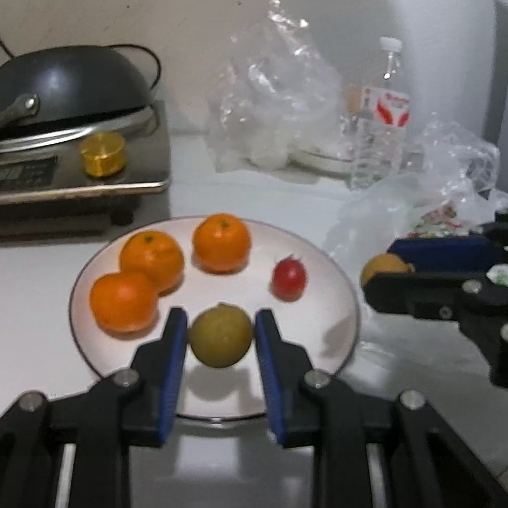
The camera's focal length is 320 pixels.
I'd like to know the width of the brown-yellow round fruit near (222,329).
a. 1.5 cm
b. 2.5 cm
b. 2.5 cm
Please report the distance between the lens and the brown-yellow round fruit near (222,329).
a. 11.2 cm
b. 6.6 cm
a. 11.2 cm
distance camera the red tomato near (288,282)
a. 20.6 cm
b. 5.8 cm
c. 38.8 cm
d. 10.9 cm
a. 20.6 cm
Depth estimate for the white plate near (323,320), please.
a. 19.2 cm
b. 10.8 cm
a. 19.2 cm
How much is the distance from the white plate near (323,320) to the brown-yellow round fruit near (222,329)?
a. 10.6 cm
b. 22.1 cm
a. 10.6 cm
